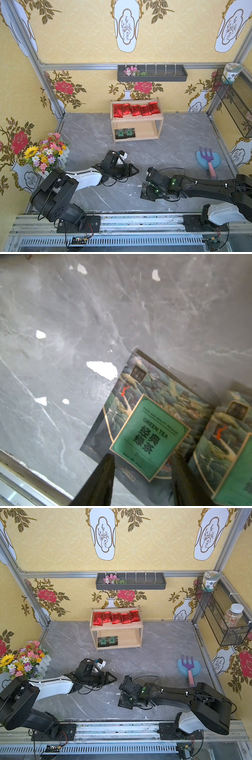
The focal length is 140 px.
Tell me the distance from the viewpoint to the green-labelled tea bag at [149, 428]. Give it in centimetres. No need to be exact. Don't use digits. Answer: Ten centimetres.
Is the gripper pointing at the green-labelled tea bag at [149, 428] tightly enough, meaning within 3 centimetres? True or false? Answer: True.
